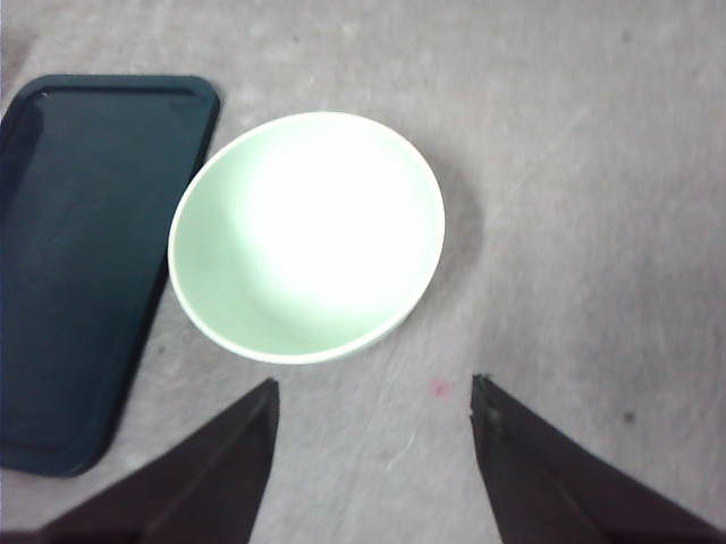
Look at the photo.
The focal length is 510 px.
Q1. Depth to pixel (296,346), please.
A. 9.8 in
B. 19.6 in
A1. A

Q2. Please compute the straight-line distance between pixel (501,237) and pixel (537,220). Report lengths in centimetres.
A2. 2.2 cm

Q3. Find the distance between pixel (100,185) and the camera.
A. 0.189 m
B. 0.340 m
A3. B

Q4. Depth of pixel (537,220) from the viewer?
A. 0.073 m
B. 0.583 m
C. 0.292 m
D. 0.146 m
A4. C

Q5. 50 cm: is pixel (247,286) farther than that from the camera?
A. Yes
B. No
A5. B

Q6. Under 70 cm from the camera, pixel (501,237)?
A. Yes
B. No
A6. A

